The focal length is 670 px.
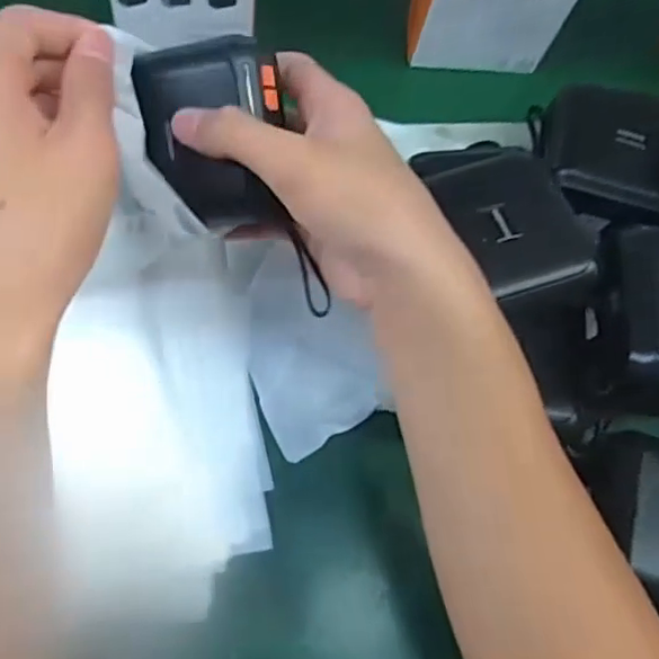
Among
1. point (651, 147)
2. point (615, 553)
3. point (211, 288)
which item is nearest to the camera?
point (615, 553)

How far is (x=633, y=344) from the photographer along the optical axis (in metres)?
0.352

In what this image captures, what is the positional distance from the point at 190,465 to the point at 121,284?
0.412 feet

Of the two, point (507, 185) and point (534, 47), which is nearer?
point (507, 185)

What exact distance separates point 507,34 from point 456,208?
0.191m

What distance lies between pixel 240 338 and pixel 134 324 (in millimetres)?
69

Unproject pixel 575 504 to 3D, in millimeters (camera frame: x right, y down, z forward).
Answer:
(102, 74, 312)

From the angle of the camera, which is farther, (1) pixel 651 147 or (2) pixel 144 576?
(1) pixel 651 147

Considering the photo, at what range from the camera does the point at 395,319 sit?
30.6 centimetres

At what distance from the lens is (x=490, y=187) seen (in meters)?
0.395

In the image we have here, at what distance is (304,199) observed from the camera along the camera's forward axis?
0.955 feet

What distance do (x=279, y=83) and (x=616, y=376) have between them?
223 millimetres

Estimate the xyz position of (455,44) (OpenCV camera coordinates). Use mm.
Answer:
(92, -214, 514)

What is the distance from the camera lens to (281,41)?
73.0 centimetres

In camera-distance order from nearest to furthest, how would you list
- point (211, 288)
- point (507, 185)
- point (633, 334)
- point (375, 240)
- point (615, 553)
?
point (375, 240), point (615, 553), point (633, 334), point (507, 185), point (211, 288)

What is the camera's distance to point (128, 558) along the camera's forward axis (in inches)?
14.75

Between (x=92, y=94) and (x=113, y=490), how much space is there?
0.747 feet

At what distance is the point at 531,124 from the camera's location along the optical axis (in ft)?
1.644

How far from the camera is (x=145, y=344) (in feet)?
1.377

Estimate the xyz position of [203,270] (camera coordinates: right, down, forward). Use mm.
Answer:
(-86, -39, 442)

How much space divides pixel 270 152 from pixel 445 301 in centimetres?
9.8

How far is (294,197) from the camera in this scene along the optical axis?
0.961 ft

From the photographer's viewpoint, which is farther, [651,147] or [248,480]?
[651,147]
